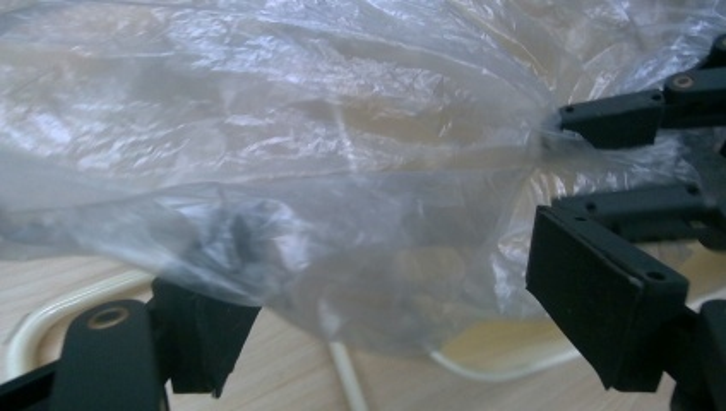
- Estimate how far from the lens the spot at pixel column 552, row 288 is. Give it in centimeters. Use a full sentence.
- The distance from the camera to the spot at pixel column 552, row 288 is 8.4 cm.
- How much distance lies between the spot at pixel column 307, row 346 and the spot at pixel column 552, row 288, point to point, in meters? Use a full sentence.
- Taking depth into account, the spot at pixel column 307, row 346 and the spot at pixel column 552, row 288 are 0.177 m apart.
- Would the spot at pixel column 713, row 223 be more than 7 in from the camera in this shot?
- No.
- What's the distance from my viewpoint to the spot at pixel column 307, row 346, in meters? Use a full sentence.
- Looking through the camera, the spot at pixel column 307, row 346 is about 0.228 m away.
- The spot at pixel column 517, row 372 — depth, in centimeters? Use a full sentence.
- The z-distance from the camera to the spot at pixel column 517, row 372 is 25.2 cm.
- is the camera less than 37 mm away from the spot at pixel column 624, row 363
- No.
